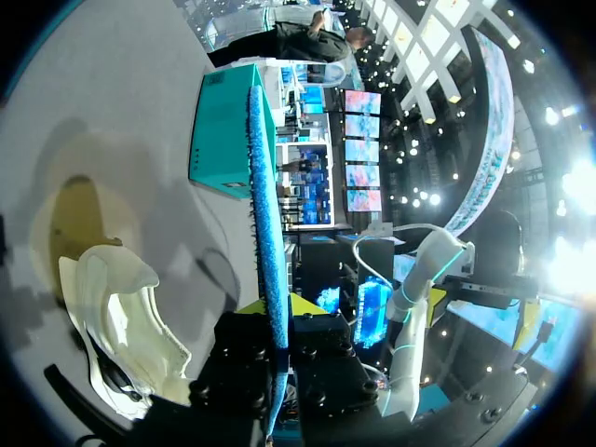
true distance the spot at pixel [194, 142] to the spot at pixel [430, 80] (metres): 6.01
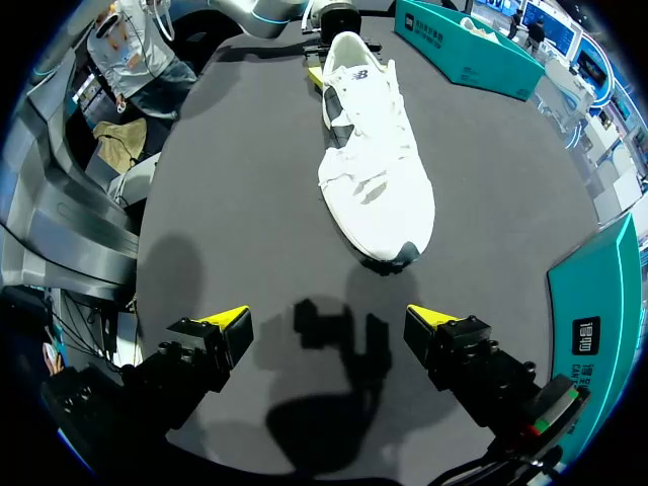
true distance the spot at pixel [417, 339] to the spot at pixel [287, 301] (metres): 0.15
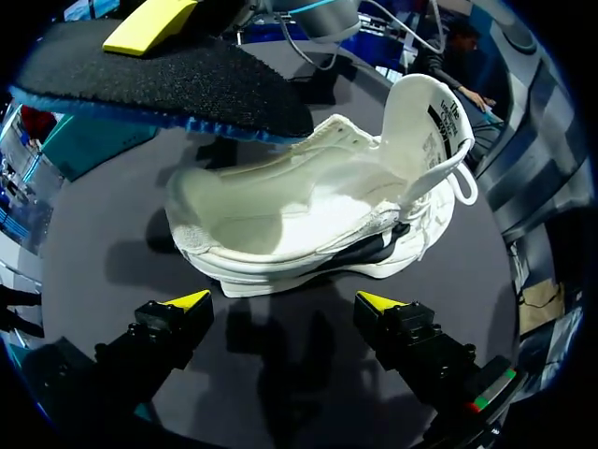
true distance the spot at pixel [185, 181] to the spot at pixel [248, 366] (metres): 0.17
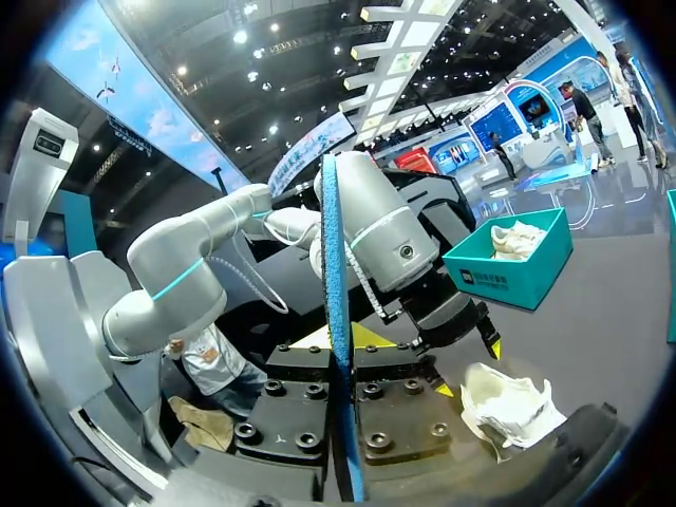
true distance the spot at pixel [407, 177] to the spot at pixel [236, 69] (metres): 4.64
